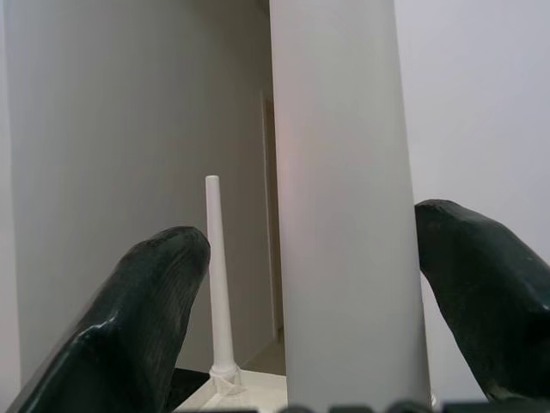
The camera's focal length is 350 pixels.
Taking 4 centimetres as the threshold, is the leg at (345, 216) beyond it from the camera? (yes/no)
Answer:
Yes.
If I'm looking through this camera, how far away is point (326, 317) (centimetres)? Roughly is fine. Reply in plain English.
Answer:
The depth of point (326, 317) is 8 centimetres.
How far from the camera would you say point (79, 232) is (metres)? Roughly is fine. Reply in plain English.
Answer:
Point (79, 232) sits 0.79 metres from the camera.
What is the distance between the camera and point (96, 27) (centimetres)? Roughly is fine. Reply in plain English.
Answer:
The estimated depth of point (96, 27) from the camera is 83 centimetres.
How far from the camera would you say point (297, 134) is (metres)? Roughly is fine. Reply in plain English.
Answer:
The camera sees point (297, 134) at a depth of 0.09 metres.
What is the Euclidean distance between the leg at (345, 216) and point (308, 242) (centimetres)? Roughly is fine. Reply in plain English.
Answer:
Taking depth into account, the leg at (345, 216) and point (308, 242) are 1 centimetre apart.
